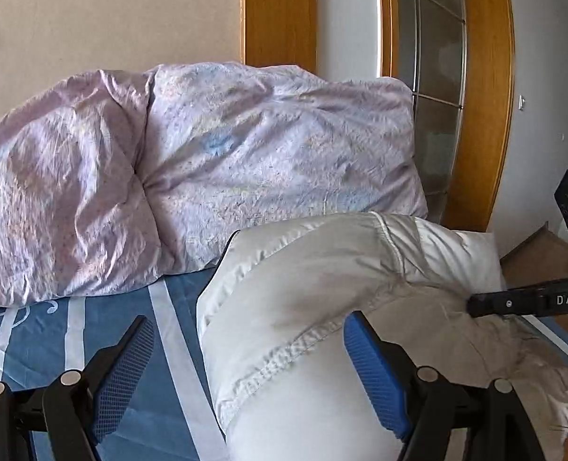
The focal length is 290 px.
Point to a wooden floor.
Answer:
[544,254]

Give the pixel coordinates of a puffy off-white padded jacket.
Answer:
(312, 310)

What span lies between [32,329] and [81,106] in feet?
1.093

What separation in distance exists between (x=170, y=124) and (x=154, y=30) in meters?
0.206

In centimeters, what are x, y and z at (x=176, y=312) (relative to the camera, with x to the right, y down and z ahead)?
(-14.1, 10.9, 35.5)

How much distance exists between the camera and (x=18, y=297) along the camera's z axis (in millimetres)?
282

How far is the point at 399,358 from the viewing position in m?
0.083

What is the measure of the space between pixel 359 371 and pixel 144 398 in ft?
0.820

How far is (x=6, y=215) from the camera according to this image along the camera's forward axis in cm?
25.9

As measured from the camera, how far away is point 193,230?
16.32 inches

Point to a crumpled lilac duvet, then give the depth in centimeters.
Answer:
(157,170), 41.1 centimeters

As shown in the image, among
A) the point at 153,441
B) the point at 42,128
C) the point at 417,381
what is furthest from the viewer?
the point at 42,128

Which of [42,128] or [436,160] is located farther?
[436,160]

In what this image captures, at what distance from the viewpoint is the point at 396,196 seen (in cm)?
56.8

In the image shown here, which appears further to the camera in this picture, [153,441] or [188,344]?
[188,344]

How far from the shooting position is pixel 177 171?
418 millimetres

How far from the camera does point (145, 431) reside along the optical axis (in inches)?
7.98

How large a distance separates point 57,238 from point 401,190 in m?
0.624

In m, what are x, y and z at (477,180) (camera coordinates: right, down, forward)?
(1.029, -0.266, 1.271)

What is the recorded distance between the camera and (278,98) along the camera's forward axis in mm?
441
